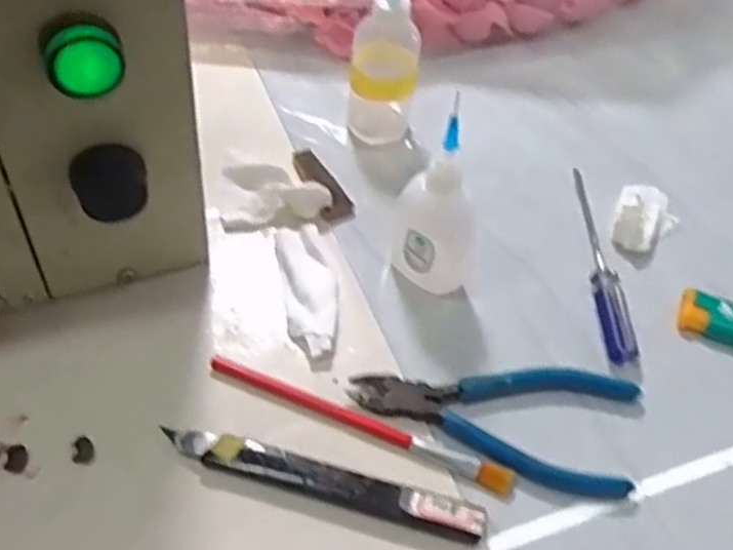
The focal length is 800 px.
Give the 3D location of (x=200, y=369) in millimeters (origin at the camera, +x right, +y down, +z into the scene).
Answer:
(-78, 45, 375)

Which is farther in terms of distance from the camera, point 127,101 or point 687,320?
point 687,320

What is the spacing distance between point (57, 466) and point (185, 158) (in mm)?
146

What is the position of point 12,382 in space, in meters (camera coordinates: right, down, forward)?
(-0.164, 0.050, 0.364)

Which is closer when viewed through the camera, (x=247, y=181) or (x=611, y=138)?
(x=247, y=181)

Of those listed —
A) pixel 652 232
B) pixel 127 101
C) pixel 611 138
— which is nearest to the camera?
pixel 127 101

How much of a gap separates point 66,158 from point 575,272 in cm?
25.6

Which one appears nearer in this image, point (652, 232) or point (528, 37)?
point (652, 232)

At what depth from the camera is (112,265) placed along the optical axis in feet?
1.269

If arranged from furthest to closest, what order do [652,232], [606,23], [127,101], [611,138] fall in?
[606,23]
[611,138]
[652,232]
[127,101]

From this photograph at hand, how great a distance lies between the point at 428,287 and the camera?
412 mm

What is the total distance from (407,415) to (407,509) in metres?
0.046

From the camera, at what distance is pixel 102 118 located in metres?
0.326

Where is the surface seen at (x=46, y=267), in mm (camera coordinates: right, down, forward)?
(-151, -4, 371)

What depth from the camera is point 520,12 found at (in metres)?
0.538

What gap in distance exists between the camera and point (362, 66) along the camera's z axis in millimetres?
447

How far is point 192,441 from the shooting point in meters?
0.350

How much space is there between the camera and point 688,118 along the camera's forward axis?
52.4cm

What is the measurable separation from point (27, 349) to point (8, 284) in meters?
0.032

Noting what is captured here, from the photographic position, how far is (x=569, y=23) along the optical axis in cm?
56.1

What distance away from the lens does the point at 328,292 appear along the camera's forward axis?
0.400 meters

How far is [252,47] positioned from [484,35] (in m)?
0.153

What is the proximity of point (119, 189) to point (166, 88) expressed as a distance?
4.6cm
